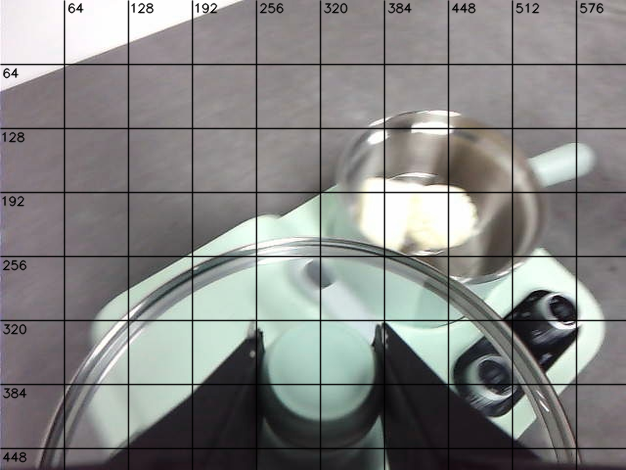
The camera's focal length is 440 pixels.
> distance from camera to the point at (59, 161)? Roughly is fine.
about 0.49 metres
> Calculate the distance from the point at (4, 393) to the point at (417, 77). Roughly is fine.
about 0.58 metres
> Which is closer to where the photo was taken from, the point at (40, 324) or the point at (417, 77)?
the point at (40, 324)
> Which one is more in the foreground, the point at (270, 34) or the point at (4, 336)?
the point at (4, 336)
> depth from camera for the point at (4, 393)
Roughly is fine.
about 0.37 metres
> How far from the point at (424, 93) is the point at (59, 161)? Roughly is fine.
about 0.45 metres
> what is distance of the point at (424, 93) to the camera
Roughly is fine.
about 0.59 metres
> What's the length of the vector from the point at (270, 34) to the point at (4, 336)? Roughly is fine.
about 0.49 metres
